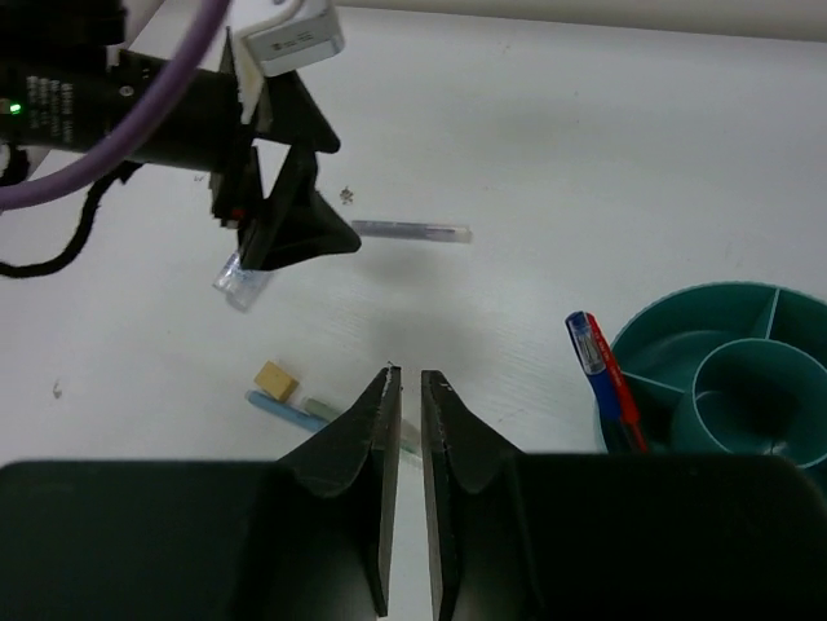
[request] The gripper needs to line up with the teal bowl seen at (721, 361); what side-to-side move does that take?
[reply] 16.3 centimeters right.
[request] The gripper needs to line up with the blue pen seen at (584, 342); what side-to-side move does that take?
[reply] 8.9 centimeters right.
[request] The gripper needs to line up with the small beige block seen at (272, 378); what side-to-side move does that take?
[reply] 11.9 centimeters left.
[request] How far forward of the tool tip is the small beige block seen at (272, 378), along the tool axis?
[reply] Approx. 15.9 centimeters.
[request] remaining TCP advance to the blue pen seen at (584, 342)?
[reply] Approx. 7.5 centimeters.
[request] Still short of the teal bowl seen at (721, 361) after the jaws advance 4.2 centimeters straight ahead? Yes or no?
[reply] Yes.
